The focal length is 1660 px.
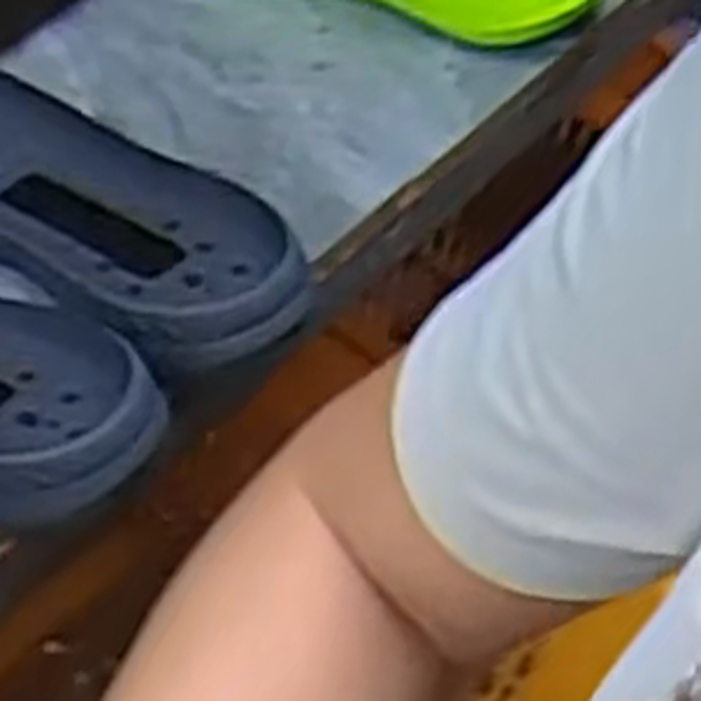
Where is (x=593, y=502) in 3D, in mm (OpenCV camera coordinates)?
(50, 32, 350)

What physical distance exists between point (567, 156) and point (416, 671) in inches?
19.01

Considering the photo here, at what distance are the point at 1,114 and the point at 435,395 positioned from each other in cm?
47.1

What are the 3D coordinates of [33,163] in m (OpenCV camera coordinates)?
(-0.145, -0.085, 0.759)

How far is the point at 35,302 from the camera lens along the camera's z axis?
26.71 inches

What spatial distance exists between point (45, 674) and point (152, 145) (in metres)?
0.773

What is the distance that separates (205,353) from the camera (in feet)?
2.134

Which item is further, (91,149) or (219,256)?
(91,149)

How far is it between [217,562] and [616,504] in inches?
4.03

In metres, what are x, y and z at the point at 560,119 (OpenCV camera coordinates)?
(0.100, -0.111, 0.834)

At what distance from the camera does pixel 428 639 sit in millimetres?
416

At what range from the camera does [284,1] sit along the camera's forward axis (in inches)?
34.83

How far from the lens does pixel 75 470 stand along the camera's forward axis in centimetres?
59.8

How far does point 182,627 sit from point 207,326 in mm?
267

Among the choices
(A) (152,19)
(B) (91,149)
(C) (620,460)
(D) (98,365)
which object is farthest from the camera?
(A) (152,19)

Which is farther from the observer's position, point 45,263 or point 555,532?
point 45,263

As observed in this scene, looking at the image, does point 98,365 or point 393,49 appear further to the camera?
point 393,49

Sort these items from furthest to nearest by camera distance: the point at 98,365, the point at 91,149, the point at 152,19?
the point at 152,19, the point at 91,149, the point at 98,365

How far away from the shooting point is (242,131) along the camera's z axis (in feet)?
2.585

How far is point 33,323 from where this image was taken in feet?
2.194

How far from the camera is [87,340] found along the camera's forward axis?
65.7 cm

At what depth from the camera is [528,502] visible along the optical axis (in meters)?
0.357

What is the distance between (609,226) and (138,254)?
0.394 metres
